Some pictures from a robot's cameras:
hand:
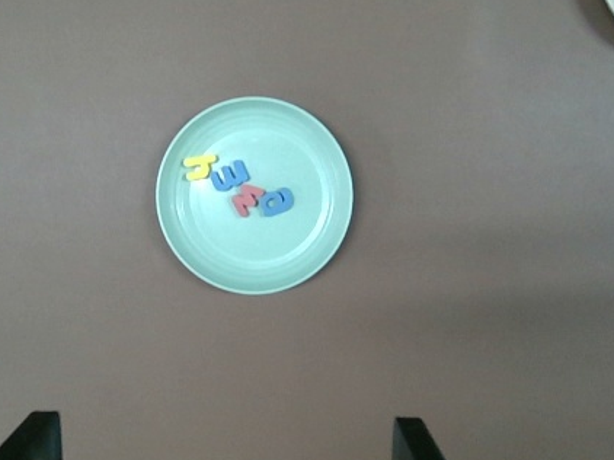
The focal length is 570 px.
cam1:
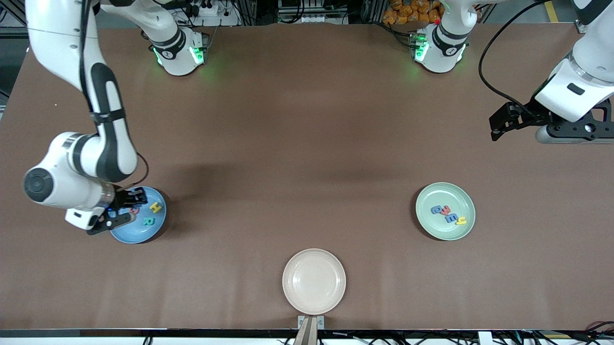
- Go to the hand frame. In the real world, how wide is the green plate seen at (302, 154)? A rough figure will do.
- 0.20 m
